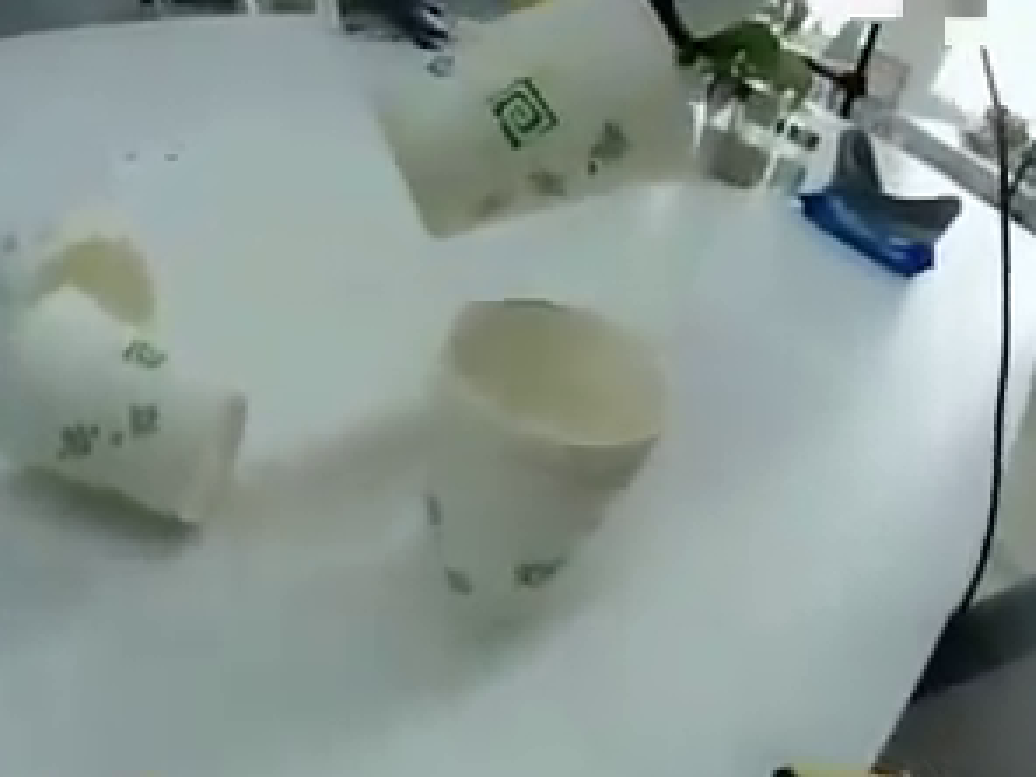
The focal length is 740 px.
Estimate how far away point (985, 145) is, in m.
2.923
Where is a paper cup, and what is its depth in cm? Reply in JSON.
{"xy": [523, 512], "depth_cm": 21.9}
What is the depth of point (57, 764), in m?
0.187
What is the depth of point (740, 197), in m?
0.761
